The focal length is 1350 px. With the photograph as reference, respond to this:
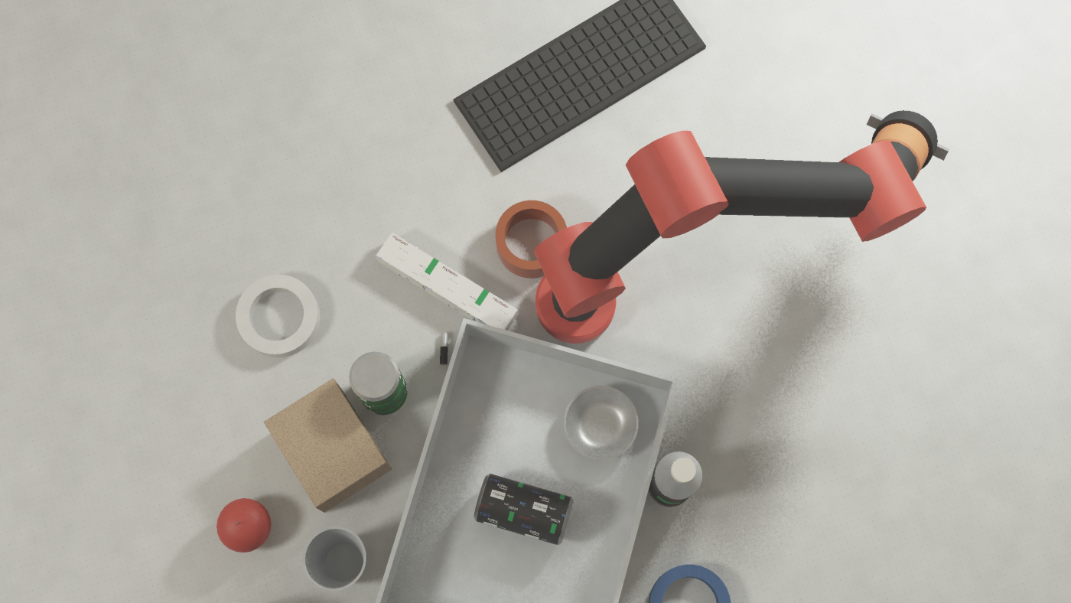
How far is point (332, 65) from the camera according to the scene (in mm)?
1992

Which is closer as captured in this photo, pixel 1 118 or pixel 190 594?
pixel 190 594

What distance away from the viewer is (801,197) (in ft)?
5.147

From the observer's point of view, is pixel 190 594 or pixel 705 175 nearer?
pixel 705 175

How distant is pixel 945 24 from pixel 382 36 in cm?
83.7

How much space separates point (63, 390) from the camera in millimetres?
1876

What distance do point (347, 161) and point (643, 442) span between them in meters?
0.587

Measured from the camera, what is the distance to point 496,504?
1771 mm

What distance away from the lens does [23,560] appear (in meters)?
1.821

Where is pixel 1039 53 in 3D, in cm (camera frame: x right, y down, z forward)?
(74.6, -36.6, 199.7)

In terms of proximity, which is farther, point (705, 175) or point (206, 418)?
point (206, 418)

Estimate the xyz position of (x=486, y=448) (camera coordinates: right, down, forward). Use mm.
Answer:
(-68, 202, 1854)

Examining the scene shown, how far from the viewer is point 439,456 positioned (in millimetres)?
1852

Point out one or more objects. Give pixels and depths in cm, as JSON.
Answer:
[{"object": "can", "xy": [378, 382], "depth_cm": 175.5}]

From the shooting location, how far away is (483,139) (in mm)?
1950

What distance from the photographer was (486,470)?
1.847 m

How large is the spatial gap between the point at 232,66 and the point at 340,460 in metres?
0.625

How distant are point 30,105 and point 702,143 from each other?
0.985 m
